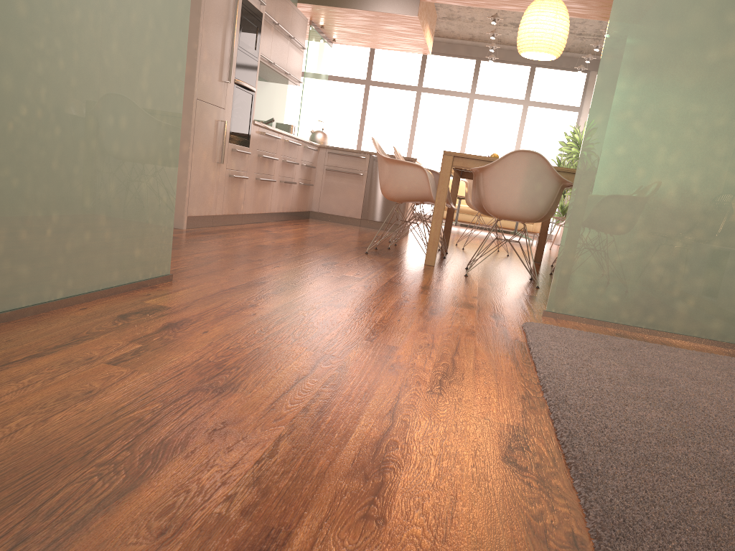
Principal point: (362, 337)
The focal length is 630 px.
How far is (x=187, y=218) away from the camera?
4605mm

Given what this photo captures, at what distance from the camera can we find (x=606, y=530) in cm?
101

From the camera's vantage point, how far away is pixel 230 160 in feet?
16.8

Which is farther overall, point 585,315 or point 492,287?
point 492,287

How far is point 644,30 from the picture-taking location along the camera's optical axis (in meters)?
2.80

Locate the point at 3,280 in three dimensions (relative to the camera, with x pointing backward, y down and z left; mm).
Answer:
(-1665, -148, 945)

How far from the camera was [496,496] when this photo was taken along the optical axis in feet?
3.64

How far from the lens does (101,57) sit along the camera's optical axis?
6.22 ft

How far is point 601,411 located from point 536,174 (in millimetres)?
2779

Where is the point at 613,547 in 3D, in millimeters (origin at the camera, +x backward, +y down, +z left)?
(-960, 318, -379)

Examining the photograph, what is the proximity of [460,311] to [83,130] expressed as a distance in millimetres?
1721

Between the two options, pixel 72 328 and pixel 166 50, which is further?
pixel 166 50

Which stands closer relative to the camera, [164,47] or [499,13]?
[164,47]

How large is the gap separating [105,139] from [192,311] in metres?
0.60

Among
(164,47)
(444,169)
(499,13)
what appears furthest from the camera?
(499,13)

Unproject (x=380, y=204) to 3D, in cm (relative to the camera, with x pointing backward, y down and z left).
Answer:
(-771, -161, -22)

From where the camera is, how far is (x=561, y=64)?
11.6 meters

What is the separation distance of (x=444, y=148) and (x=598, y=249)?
9891mm

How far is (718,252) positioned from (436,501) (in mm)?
2507

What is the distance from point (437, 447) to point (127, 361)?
0.78m

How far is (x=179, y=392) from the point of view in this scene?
1.38 metres

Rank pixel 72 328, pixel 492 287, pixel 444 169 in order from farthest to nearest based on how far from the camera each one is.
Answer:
pixel 444 169 > pixel 492 287 > pixel 72 328

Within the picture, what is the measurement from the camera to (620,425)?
155 cm
